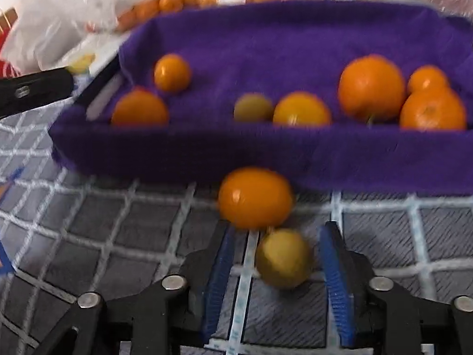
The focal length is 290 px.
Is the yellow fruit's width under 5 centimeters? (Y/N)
Y
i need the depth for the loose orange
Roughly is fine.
13 centimeters
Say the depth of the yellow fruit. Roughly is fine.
11 centimeters
